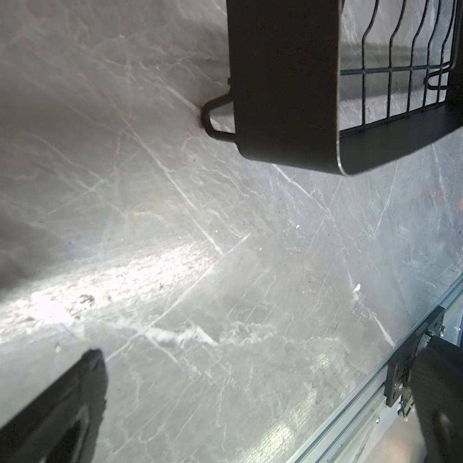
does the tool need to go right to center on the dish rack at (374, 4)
yes

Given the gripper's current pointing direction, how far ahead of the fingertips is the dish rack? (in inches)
roughly 8 in

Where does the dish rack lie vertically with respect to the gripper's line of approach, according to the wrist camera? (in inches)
up by 4 in

